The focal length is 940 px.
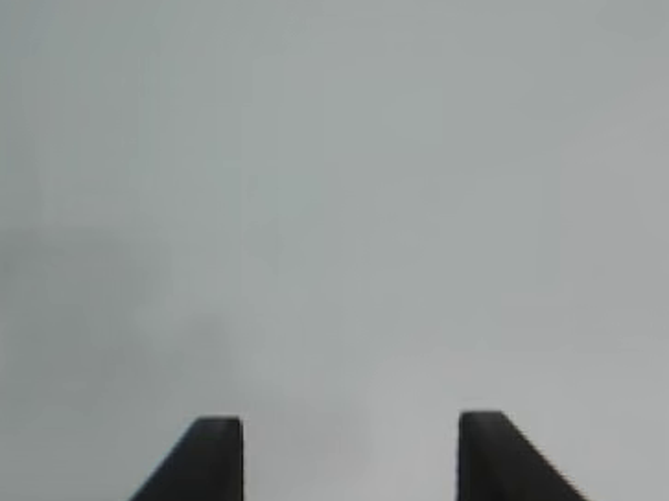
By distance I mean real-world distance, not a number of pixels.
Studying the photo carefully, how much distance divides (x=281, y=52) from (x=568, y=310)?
198mm

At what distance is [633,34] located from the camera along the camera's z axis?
17.94 inches

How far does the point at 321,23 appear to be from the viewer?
0.479 metres

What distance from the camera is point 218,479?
10.0cm

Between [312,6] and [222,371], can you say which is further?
[312,6]

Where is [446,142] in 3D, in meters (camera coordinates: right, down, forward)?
(0.050, -0.048, 0.419)

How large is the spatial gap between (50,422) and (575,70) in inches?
10.99

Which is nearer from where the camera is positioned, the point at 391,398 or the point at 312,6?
the point at 391,398

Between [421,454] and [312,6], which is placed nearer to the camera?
[421,454]

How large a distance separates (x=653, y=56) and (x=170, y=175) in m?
0.232

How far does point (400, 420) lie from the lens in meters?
0.335

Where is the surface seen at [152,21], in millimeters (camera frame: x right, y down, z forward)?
(-94, -119, 489)

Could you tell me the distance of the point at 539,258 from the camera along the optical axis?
1.233 feet

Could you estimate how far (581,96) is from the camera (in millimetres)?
432

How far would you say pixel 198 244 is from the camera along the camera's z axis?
15.47 inches

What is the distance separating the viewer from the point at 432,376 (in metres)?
0.346

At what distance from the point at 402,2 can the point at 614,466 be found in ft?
0.877

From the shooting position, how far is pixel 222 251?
38.9cm

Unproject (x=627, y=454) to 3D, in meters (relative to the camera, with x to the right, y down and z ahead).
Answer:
(0.099, 0.069, 0.322)

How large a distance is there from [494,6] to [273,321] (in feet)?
0.708

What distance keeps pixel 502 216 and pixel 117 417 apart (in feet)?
0.566
